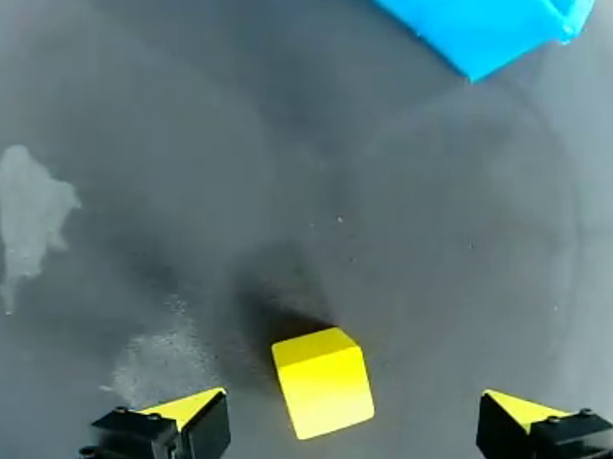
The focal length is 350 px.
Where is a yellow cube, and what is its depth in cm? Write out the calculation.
Location: (323, 377)
Edge pixels: (284, 392), (365, 371)
Size in pixels = √((365 - 284)² + (392 - 371)²) = 84 px
True size ≈ 2.9 cm
Distance = focal length × true size / size in pixels = 350 × 2.9 / 84 = 12.1 cm
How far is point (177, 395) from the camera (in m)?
0.127
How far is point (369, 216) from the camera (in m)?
0.149
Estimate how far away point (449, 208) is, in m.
0.160
